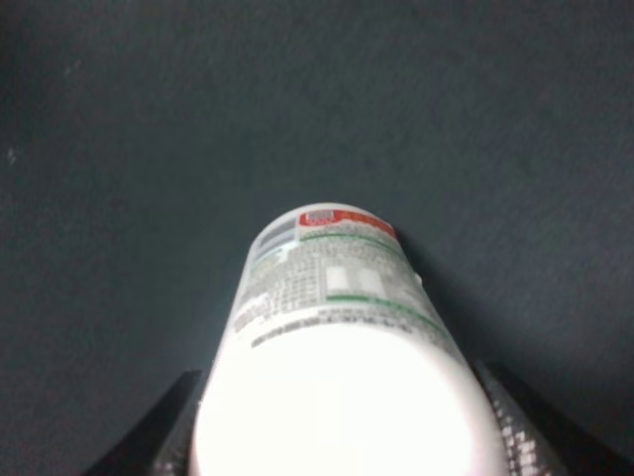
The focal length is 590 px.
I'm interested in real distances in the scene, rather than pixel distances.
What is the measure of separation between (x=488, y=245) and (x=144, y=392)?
0.448 feet

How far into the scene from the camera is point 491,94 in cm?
20.0

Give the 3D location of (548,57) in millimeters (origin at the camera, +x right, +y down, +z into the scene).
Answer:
(77, -61, 197)

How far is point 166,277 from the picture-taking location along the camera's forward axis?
214 mm

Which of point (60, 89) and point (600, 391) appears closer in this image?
point (60, 89)

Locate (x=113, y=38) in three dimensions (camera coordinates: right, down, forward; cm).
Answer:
(-6.6, -6.7, 19.7)

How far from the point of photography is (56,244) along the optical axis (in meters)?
0.211

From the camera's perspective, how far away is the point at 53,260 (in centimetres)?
21.3

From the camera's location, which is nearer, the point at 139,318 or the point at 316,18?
the point at 316,18

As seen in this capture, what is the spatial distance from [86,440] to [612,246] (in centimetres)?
20.4

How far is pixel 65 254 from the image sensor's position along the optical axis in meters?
0.212

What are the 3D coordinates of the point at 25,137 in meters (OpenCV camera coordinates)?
(-0.098, -0.035, 0.204)

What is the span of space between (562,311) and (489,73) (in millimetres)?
88

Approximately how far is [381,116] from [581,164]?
7.0cm

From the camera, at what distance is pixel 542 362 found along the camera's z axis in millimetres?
219

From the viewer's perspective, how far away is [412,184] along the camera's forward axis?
206 millimetres

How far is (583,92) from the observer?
0.200 metres

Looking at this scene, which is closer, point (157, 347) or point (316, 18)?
point (316, 18)

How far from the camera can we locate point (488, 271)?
0.697 feet

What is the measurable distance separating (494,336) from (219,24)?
144 mm

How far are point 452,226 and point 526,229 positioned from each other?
0.084 ft
